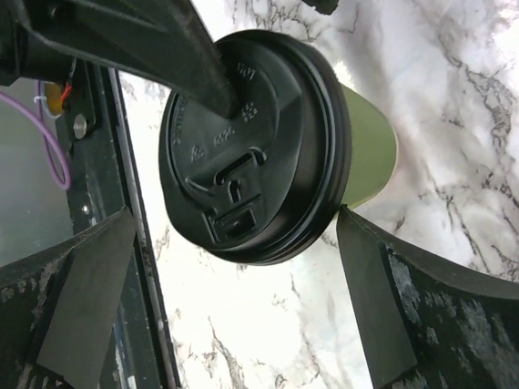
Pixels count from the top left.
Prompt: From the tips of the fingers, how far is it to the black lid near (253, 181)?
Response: About 32 mm straight-line.

